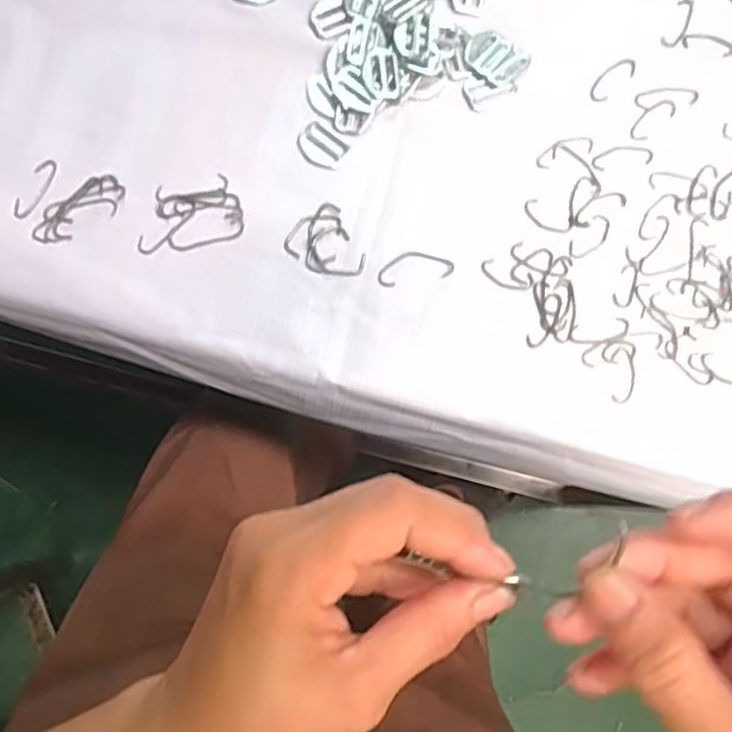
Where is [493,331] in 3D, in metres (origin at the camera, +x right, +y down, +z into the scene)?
(0.076, -0.021, 0.420)

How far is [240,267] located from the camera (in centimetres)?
42.2

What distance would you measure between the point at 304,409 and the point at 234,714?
0.252 metres

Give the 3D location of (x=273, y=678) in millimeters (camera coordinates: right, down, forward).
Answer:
(-26, 87, 196)

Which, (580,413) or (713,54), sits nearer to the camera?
(580,413)

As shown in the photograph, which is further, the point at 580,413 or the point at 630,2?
the point at 630,2

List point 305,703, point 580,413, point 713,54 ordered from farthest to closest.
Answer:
point 713,54 > point 580,413 > point 305,703

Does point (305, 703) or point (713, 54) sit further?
point (713, 54)

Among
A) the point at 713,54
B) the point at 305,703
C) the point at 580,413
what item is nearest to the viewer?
the point at 305,703

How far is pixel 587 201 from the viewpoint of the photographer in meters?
0.435

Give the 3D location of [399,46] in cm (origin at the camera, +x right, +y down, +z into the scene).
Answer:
(2.1, -20.1, 44.2)

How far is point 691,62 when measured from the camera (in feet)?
1.481

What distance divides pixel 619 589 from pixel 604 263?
0.277 meters

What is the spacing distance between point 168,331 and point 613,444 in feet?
0.889

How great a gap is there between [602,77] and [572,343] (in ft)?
0.576

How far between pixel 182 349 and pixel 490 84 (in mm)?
256

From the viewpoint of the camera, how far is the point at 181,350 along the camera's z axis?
1.391 ft

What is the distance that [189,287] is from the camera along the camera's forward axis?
16.54 inches

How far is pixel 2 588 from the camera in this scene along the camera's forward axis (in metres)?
0.949

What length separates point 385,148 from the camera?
43.8cm

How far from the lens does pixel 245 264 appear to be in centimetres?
42.2

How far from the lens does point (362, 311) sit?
0.420 meters

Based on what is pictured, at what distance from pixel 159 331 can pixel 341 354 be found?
0.111m
